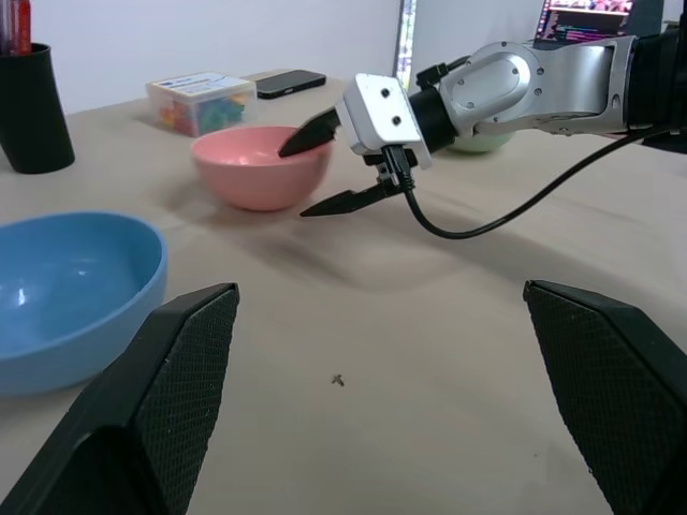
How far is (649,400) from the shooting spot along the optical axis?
0.204 ft

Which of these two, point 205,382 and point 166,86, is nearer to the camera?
point 205,382

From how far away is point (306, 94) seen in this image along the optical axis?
767mm

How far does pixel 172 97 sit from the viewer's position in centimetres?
56.4

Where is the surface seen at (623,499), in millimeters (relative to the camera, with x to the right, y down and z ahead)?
(45, 39, 68)

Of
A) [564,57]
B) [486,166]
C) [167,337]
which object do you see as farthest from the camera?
[486,166]

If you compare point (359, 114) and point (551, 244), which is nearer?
point (359, 114)

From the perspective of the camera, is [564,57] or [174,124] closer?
[564,57]

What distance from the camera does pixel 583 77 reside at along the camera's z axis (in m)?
0.265

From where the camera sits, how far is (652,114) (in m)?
0.257

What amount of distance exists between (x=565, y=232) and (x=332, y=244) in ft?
0.725

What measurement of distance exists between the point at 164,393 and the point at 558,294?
0.078 meters

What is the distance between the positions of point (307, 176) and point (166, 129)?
1.105 ft

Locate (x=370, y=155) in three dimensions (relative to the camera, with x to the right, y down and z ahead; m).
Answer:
(0.019, -0.072, 0.292)

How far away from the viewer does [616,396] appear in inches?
2.72

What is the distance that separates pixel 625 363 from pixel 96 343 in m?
0.220

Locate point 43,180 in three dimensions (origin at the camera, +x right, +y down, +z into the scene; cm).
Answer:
(-32.9, -8.7, 46.0)

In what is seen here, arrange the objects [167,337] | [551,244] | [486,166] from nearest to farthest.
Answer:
[167,337], [551,244], [486,166]

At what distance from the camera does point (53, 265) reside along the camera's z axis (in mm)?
288

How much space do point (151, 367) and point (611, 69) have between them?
1.027 ft

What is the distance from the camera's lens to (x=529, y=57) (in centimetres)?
27.8

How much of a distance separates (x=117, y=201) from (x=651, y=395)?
1.507 ft

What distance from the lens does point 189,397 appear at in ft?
0.235
